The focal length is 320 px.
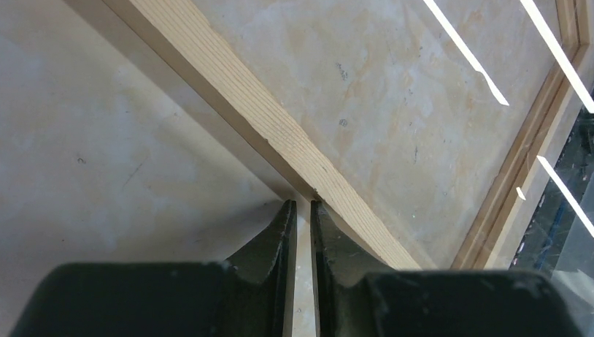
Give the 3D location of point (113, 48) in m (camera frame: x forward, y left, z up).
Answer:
(0.105, 0.061, 0.040)

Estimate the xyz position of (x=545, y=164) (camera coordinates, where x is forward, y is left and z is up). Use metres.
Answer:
(0.351, -0.285, 0.005)

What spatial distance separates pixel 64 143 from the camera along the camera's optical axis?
10.1 centimetres

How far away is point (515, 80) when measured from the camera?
0.276 metres

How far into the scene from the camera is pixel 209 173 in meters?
0.129

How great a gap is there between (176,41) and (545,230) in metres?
0.455

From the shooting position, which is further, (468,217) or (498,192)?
(498,192)

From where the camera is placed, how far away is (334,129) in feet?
0.538

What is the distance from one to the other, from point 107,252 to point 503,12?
1.016 ft

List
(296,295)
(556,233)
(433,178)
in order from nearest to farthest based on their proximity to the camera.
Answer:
(296,295) < (433,178) < (556,233)

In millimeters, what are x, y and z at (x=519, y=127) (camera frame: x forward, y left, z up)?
(295, -214, 39)

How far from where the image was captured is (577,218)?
437 mm

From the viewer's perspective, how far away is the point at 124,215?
0.373ft

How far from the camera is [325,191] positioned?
5.52 inches

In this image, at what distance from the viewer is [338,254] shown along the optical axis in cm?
8.7

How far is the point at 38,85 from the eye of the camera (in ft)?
0.313

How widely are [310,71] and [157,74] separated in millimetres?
69

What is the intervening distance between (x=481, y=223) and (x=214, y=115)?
253 millimetres

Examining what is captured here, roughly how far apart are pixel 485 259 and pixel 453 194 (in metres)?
0.073

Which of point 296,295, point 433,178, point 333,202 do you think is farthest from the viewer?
point 433,178

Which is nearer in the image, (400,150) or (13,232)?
(13,232)

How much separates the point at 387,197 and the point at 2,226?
0.579 ft

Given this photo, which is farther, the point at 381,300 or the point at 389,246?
the point at 389,246
